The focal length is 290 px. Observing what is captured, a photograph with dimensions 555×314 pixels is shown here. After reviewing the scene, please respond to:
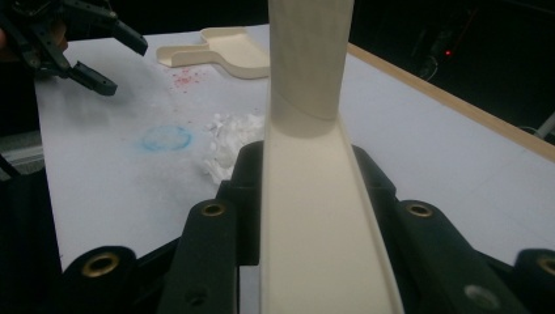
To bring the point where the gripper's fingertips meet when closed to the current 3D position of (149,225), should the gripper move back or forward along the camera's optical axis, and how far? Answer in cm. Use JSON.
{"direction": "forward", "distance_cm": 10.6}

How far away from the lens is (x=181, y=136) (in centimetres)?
30.3

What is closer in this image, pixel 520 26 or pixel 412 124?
pixel 412 124

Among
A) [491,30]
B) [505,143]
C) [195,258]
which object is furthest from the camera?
[491,30]

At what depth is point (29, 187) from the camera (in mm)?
309

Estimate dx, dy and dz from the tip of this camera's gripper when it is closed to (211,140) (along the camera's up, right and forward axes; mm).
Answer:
(23, -78, 187)

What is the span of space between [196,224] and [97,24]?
341 millimetres

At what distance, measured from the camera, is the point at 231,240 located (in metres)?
0.062

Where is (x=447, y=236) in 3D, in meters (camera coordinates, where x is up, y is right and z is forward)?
(-0.018, 0.038, 0.063)

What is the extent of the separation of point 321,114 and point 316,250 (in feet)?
0.160

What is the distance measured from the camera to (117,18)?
12.46 inches

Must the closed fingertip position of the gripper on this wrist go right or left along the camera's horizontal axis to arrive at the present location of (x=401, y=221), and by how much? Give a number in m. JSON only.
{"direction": "right", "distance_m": 0.021}

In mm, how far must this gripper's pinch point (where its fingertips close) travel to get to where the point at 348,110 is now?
295

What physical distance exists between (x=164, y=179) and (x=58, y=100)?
0.621ft

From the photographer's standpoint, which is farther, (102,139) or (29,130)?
(29,130)

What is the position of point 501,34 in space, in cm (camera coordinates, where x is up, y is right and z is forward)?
(62.9, 115.8, 145.4)

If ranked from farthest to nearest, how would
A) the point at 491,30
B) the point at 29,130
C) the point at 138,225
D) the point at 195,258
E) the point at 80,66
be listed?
1. the point at 491,30
2. the point at 29,130
3. the point at 80,66
4. the point at 138,225
5. the point at 195,258

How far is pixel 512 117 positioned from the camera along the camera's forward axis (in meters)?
1.446

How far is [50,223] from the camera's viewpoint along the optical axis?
27.6cm

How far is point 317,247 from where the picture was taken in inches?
2.67

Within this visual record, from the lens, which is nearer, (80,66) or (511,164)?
(80,66)

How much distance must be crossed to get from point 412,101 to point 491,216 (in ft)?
0.698

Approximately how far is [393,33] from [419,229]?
1683 mm

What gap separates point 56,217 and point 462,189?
1.207 feet

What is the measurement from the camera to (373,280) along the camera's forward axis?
62 millimetres

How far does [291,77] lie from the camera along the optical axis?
91mm

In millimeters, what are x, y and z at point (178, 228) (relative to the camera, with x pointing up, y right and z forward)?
(-55, -76, 219)
